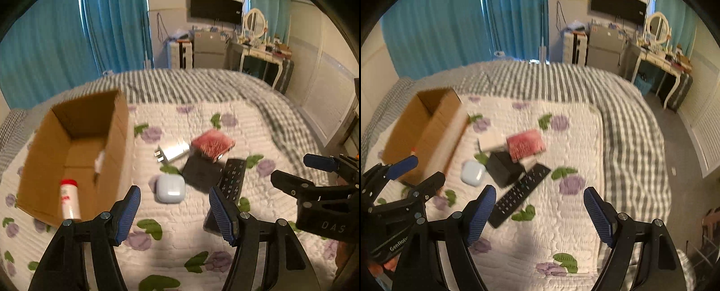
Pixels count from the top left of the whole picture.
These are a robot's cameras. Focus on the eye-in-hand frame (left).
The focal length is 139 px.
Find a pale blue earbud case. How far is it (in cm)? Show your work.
Position in the image: (170, 191)
Edges: (155, 188), (185, 189)
Span in pixels = √((185 − 155)² + (189 − 188)²) = 30 px
Actual span ≈ 5.0 cm
Distance = focal length × actual span / span in pixels = 139 × 5.0 / 30 = 23.2 cm
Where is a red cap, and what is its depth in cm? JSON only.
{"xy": [69, 182], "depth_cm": 19.4}
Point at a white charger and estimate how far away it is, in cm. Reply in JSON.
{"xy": [171, 152], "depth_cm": 26.0}
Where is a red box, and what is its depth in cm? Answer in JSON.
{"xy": [212, 145], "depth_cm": 25.9}
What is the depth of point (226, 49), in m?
1.445
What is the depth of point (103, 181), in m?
0.126
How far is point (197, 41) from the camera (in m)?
1.186
